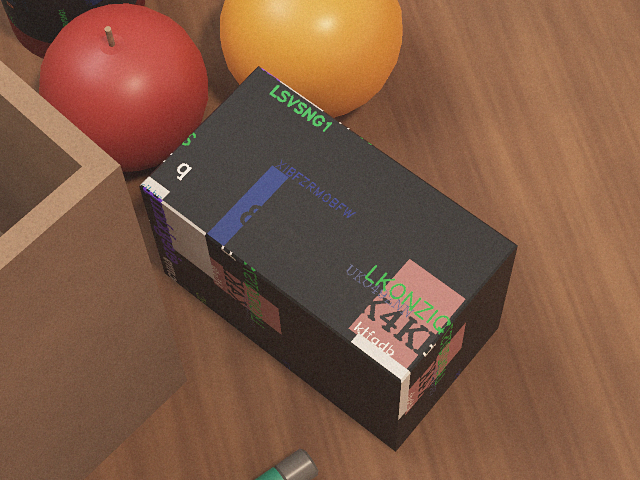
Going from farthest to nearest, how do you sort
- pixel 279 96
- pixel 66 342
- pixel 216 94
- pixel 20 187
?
1. pixel 216 94
2. pixel 279 96
3. pixel 20 187
4. pixel 66 342

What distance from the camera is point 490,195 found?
0.571 m

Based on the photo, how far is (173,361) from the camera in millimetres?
513

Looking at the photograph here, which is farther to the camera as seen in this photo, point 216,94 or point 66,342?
point 216,94

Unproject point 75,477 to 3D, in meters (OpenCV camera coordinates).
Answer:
(-0.091, 0.088, 0.512)

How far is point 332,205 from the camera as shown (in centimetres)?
48.5

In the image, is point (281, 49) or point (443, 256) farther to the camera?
point (281, 49)

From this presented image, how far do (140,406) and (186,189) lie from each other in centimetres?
8.7

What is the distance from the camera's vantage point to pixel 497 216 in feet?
1.857

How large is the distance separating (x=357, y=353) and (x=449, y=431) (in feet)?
0.262

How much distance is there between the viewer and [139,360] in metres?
0.487

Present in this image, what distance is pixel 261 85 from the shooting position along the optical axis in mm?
508

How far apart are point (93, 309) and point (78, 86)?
0.425 ft

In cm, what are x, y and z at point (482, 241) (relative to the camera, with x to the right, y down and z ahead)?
(5.6, 0.1, 47.8)

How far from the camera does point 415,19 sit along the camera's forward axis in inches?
24.04

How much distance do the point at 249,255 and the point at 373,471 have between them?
0.335 feet

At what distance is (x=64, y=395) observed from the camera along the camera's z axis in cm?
45.7
